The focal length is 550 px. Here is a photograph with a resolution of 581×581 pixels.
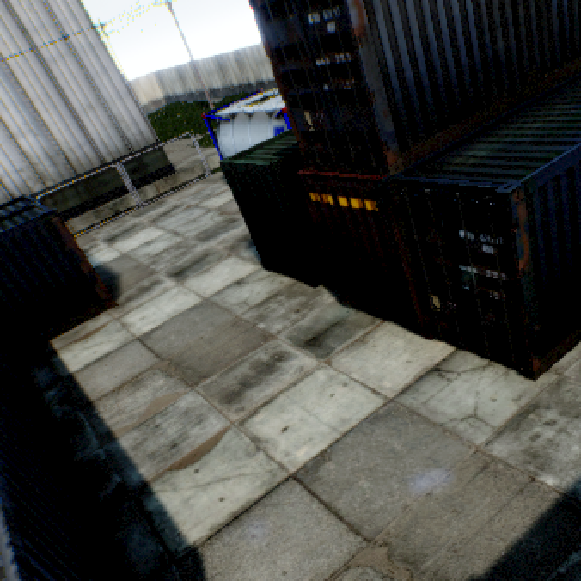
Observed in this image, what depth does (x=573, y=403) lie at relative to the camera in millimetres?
7212

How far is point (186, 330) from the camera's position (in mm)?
14209

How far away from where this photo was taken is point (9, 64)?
92.2 feet

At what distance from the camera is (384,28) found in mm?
8504

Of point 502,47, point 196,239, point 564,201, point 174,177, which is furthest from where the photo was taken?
point 174,177

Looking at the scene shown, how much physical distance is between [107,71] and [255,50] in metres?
26.0

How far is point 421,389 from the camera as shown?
8770mm

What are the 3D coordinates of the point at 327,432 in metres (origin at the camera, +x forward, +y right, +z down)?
(8.70, 0.61, 2.31)

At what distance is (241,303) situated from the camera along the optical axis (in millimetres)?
14514

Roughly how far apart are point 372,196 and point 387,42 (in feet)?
7.21

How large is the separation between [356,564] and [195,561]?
7.83ft

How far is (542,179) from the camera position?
707 cm

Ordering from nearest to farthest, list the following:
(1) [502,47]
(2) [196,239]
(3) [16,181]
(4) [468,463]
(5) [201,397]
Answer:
(4) [468,463], (1) [502,47], (5) [201,397], (2) [196,239], (3) [16,181]

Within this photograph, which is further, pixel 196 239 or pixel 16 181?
pixel 16 181

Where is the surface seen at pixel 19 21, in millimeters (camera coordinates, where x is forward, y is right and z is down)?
(28341, -11283, -11178)

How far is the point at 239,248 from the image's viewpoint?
60.3 ft

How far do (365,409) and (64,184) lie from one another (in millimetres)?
23848

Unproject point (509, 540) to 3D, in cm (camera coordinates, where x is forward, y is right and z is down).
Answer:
(570, 253, 288)

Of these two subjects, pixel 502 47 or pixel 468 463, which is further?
pixel 502 47

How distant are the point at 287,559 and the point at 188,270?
40.9 ft

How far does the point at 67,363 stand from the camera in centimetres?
1500

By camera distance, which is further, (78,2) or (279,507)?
(78,2)

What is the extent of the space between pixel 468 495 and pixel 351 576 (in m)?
1.80
